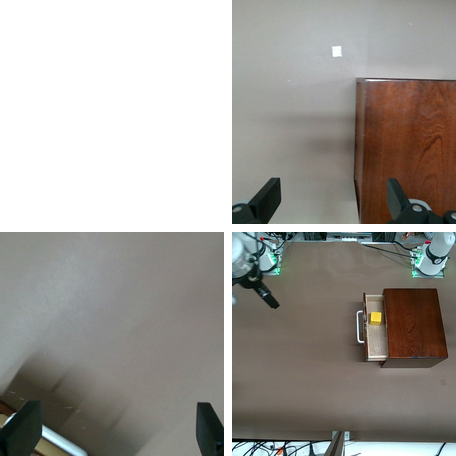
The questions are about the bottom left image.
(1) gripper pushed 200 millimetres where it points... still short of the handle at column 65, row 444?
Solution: Yes.
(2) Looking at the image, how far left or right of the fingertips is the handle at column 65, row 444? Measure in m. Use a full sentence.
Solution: In the left-right direction, the handle at column 65, row 444 is displaced from the claw by 0.122 metres to the left.
